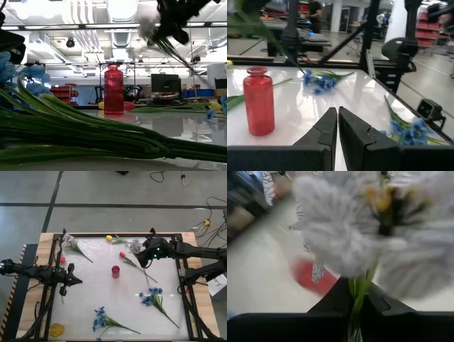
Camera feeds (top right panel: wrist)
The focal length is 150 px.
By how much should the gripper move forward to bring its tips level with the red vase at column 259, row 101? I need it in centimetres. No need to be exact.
Ignoring sideways offset, the red vase at column 259, row 101 is ahead of the fingertips along the approach axis by 15 cm.
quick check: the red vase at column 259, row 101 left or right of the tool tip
Compared with the jaws, the red vase at column 259, row 101 is off to the left.
